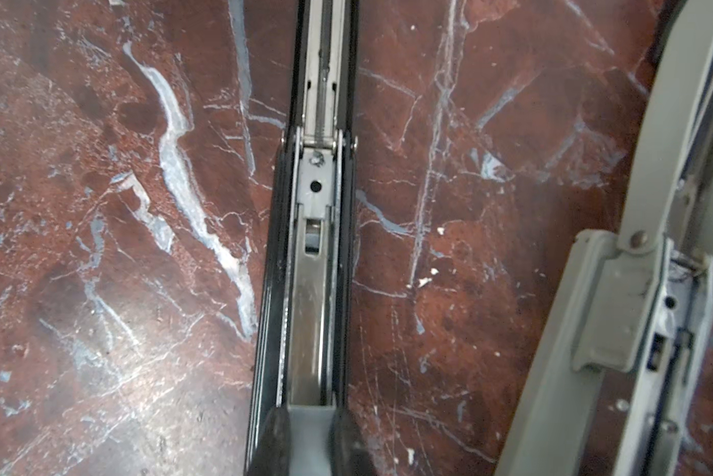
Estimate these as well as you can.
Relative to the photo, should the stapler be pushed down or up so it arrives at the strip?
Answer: Down.
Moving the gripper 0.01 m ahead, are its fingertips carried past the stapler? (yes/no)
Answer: No.
